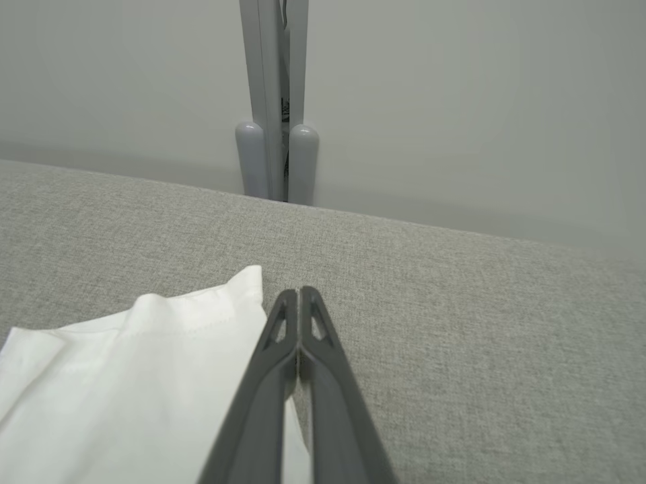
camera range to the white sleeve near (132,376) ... 119 mm
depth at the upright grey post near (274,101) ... 418 mm
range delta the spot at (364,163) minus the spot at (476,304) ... 313 mm
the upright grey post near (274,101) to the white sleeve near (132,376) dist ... 375 mm
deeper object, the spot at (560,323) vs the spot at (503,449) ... the spot at (560,323)
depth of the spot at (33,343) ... 118 mm
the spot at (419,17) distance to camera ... 333 mm
